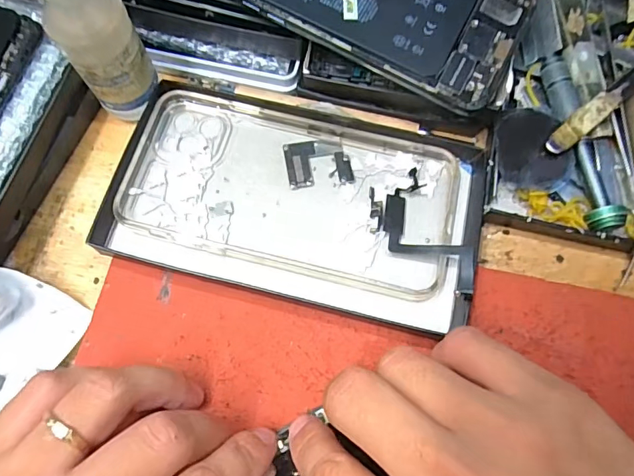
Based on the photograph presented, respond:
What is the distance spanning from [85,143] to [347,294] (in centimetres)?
16.4

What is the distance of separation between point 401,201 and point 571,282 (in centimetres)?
9.1

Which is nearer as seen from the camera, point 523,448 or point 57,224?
point 523,448

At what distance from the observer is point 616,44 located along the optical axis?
259 millimetres

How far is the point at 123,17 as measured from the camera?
0.672 ft

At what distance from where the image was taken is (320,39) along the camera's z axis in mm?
217

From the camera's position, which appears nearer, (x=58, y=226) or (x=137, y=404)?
(x=137, y=404)

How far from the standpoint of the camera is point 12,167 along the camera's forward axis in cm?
21.4

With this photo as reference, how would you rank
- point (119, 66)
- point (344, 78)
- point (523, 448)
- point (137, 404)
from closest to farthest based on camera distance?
point (523, 448) < point (137, 404) < point (119, 66) < point (344, 78)

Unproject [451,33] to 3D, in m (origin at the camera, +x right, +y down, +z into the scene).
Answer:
(0.063, -0.096, 0.222)

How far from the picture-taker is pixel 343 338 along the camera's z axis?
0.219 meters

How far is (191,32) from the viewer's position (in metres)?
0.248

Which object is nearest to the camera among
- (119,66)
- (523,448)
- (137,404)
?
(523,448)

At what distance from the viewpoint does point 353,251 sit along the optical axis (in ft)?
0.750

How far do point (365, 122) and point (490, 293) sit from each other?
0.105 meters

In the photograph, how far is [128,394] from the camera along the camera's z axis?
16.7 centimetres

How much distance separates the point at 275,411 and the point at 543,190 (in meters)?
0.166

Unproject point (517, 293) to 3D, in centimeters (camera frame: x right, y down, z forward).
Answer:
(9.6, 2.7, 22.6)

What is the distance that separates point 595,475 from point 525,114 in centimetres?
16.9

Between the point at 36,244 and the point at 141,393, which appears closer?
the point at 141,393

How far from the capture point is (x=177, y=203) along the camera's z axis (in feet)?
0.766

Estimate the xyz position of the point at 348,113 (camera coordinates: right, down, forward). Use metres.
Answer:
(0.016, -0.064, 0.241)

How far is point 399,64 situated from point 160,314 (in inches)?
6.40
